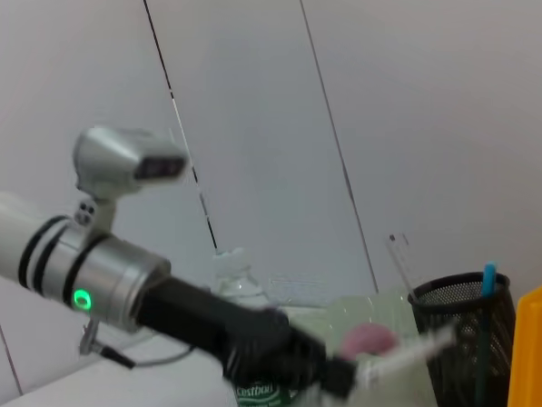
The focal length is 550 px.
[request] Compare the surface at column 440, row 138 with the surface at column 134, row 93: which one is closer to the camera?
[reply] It looks like the surface at column 440, row 138 is nearer.
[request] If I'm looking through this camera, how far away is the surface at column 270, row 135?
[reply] Looks like 888 mm.
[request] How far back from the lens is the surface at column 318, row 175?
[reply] 826 mm.
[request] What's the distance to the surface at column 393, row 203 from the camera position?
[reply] 728 mm, roughly.
